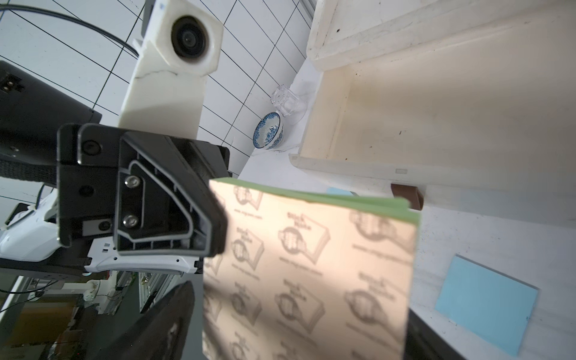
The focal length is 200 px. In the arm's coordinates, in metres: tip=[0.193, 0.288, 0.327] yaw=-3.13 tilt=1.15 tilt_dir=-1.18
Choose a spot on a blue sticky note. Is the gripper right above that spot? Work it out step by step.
Blue sticky note: pixel (487, 301)
Going straight down, the gripper lands at: (281, 294)
Offset right in the picture ≈ 0.082 m
Offset up in the picture ≈ 0.007 m (as if seen from straight overhead; perspective puts the point's pixel below the landing spot)
Picture right, in the arm's axes = (cos(yaw), sin(yaw)) = (cos(-3.13), sin(-3.13)) = (-1.000, -0.012)
Picture up, in the arm's axes = (-sin(yaw), cos(yaw)) = (0.012, -1.000)
Move = offset right · picture right + offset up · picture up = 0.082 · (-1.000, -0.012) + 0.007 · (0.012, -1.000) = (-0.082, -0.008) m
New position = tip + move = (0.193, 0.288) + (-0.082, -0.008) = (0.111, 0.280) m
Length of the move = √((-0.082)² + (-0.008)²) = 0.082 m
Lined up (within 0.02 m)? 0.082 ≥ 0.02, so no
